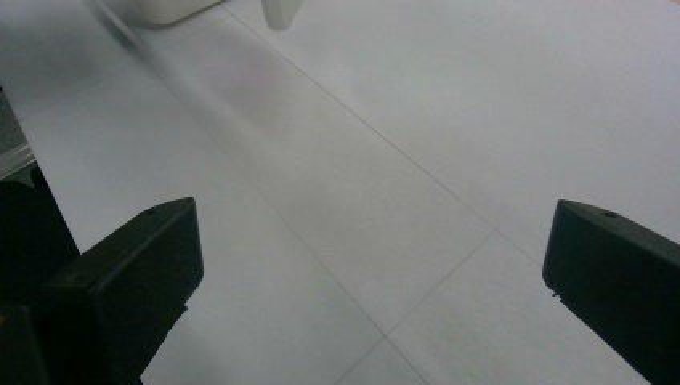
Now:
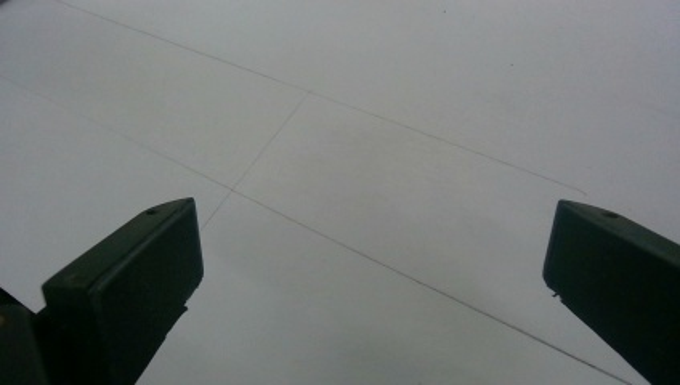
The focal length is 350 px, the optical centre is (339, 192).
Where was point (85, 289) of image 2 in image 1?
on the gripper
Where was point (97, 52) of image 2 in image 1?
[269, 95]
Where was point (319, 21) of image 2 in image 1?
[519, 129]
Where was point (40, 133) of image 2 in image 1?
[199, 179]
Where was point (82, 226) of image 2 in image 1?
[218, 314]
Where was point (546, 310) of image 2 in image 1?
out of view
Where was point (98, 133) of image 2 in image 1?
[253, 199]
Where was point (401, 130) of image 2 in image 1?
hidden
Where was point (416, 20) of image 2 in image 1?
[645, 163]
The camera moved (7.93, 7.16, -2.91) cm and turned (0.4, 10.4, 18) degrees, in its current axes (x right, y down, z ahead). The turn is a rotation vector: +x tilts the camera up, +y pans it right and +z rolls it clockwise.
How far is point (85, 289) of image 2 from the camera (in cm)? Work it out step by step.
In image 1: it moves with the camera, so can't triangulate
Estimated depth: about 5.5 cm
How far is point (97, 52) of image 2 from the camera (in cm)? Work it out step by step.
In image 1: (269, 95)
Lens distortion: small
Corrected for the turn = (269, 95) rotated by (-0.4, -10.4, -18) degrees = (172, 130)
Shift in y = 130 - 52 = 78 px
Pixels from centre = 130 - 192 = -62 px
Depth = (focal length * move down - pixels from centre * move ahead) / shift = (350 * 7.16 - (-62) * (-2.91)) / 78 = (2506 - 180.42) / 78 = 2325.58 / 78 = 29.8 cm
